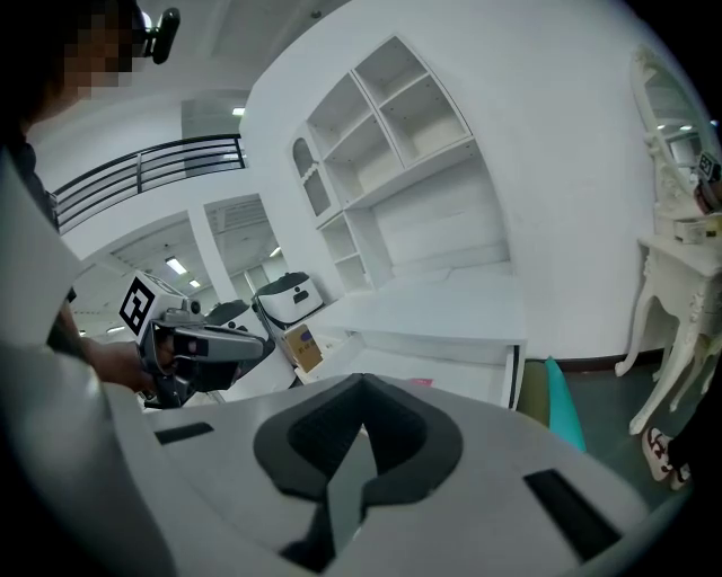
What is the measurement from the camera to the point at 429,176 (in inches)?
29.49

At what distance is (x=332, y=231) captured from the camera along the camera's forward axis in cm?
114.8

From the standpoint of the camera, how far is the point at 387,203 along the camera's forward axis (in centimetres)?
97.2

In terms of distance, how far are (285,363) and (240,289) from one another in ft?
17.759

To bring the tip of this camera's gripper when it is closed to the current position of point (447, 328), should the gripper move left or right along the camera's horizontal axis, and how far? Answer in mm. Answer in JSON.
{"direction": "right", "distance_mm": 233}

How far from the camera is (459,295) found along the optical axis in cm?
55.9

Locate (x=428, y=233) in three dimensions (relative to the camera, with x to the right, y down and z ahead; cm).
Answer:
(36.5, -31.7, 89.5)

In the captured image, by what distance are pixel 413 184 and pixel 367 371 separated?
93.9cm

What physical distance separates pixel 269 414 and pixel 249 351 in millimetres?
149

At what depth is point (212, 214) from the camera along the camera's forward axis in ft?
6.461

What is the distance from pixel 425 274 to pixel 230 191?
2590mm

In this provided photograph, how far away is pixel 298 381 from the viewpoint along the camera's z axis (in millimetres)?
1351

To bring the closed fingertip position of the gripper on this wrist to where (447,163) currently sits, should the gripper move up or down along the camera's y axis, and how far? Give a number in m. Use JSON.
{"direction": "up", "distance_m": 0.625}

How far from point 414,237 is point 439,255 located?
0.182m

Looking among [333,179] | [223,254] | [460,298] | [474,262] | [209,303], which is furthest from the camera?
[209,303]

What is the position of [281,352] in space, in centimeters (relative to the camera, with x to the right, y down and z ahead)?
(-68.7, 52.3, 131.3)

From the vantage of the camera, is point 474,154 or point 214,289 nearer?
point 474,154

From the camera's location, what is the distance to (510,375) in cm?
26.1

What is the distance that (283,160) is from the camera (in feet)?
4.567

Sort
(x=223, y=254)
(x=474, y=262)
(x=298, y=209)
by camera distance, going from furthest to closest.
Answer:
1. (x=223, y=254)
2. (x=298, y=209)
3. (x=474, y=262)

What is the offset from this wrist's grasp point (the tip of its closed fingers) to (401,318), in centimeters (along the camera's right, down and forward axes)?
(14.0, 4.5, 47.6)

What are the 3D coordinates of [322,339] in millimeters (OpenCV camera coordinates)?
(-228, 277, 918)

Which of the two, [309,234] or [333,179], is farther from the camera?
[309,234]

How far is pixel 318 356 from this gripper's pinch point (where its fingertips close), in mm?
1310

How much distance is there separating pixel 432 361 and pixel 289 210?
190.9 centimetres

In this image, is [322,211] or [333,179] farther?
[322,211]

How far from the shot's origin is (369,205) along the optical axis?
3.305 feet
